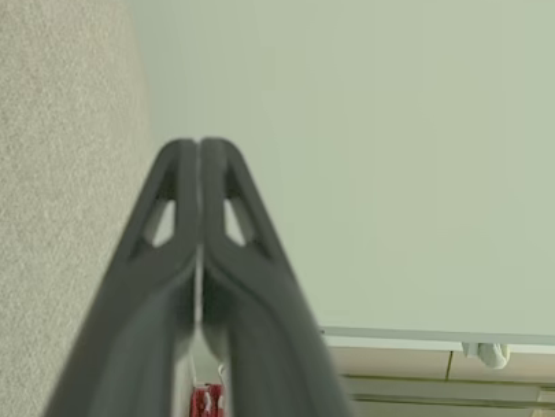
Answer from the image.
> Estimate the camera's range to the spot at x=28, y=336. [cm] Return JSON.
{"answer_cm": 25.8}
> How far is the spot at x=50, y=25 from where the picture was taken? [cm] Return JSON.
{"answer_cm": 26.7}
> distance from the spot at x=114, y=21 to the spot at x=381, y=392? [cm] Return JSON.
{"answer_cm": 441.1}
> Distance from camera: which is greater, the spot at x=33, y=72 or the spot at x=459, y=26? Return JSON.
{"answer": "spot at x=459, y=26"}
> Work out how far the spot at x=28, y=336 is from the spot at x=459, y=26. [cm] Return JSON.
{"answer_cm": 65.6}
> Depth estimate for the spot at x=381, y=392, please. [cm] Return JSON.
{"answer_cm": 453.3}
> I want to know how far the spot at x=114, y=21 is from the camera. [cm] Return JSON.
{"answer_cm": 37.0}
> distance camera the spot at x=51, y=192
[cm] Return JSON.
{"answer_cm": 27.4}
